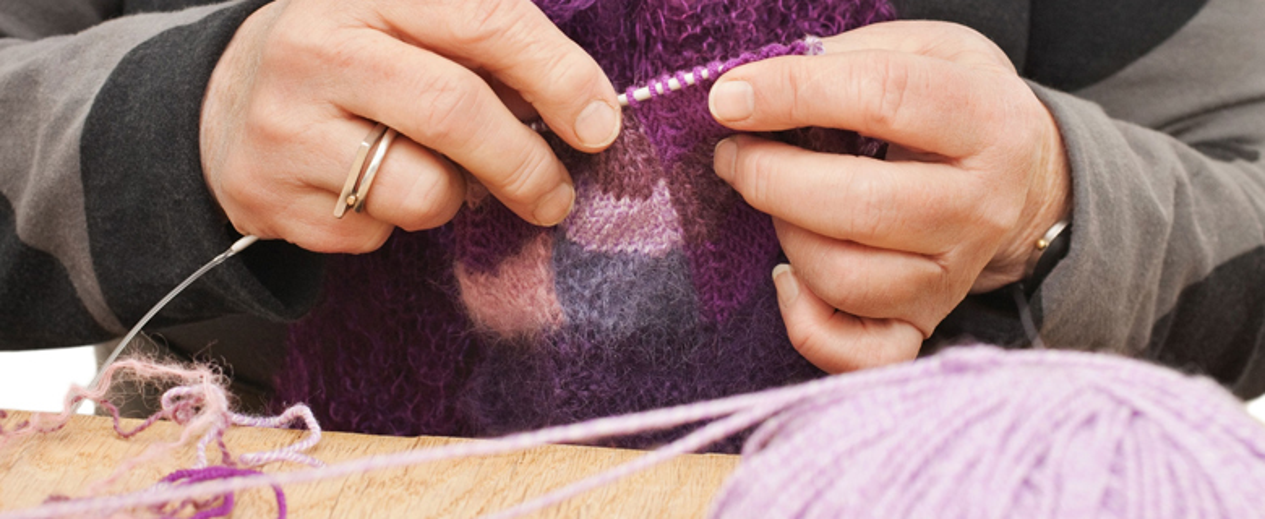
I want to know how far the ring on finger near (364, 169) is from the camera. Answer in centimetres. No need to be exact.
22
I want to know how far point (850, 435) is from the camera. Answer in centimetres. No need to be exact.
15
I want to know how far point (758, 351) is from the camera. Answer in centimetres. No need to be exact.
26
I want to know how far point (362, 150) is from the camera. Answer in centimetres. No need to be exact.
22
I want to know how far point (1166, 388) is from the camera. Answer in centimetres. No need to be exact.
15
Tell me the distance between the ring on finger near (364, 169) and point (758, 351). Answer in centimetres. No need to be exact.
12
